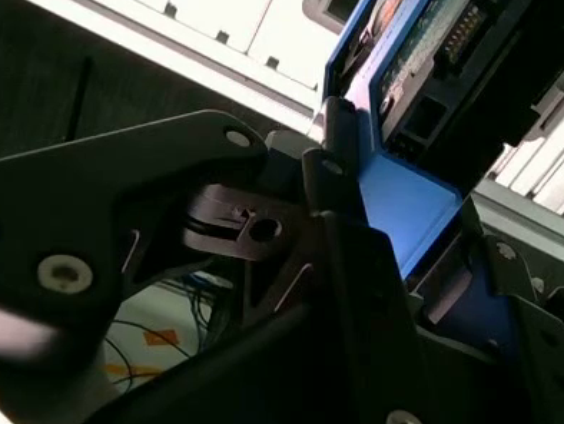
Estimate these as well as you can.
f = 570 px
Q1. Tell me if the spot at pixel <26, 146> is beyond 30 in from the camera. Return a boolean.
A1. True

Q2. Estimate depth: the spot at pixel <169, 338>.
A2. Roughly 152.2 cm

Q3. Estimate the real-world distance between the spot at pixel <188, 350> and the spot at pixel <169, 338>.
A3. Roughly 5.8 cm

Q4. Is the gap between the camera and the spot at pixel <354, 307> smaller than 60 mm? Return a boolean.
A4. False

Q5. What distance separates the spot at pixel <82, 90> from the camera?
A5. Roughly 134.0 cm

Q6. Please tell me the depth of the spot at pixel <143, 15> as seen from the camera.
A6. Roughly 41.4 cm

